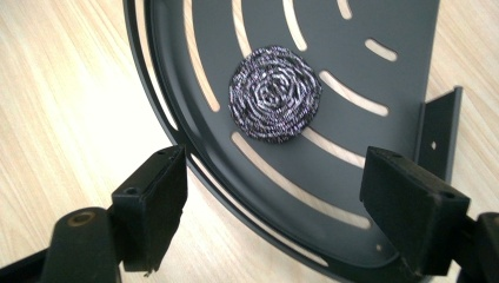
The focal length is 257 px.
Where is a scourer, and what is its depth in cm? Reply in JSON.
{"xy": [273, 96], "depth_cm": 15.5}
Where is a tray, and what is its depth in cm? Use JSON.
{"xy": [378, 83], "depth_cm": 18.7}
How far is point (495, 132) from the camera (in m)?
0.178
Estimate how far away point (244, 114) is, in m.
0.160
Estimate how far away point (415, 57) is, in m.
0.185
